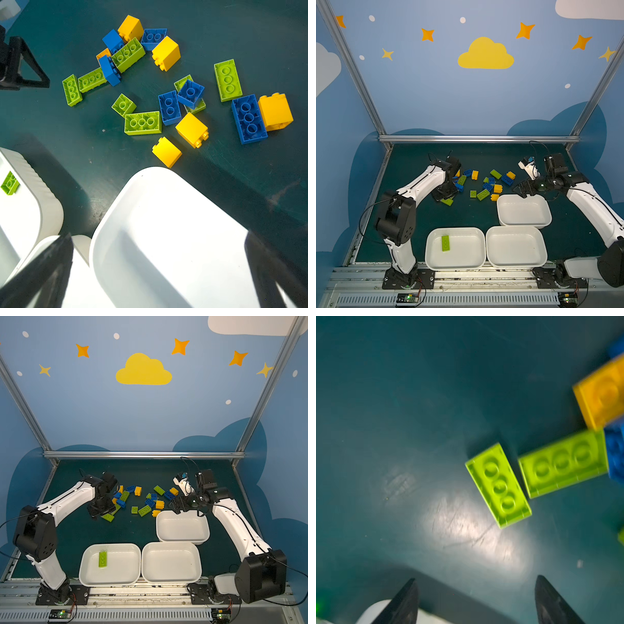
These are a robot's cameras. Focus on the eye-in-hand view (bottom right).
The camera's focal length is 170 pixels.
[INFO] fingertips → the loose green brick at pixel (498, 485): 3.0 in
